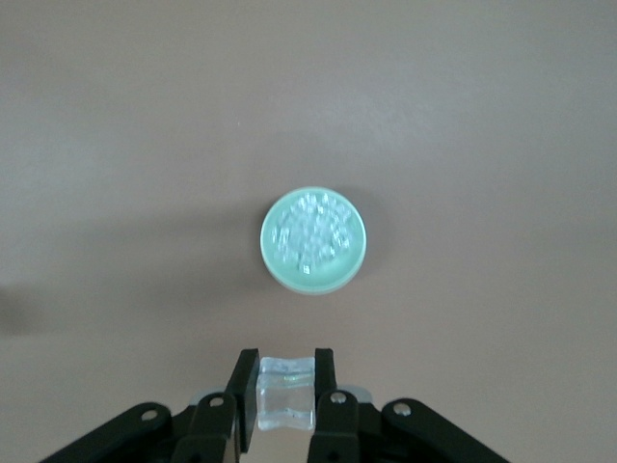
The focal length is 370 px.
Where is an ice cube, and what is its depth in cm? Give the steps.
Pixel: (284, 394)
Edge pixels: (285, 359), (285, 427)
Apparent size = 427 - 359 = 68 px
Physical size ≈ 2.6 cm
Depth = focal length · physical size / apparent size = 370 · 2.6 / 68 = 14.1 cm
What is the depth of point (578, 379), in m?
0.553
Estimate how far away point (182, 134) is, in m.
0.500
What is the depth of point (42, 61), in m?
0.486
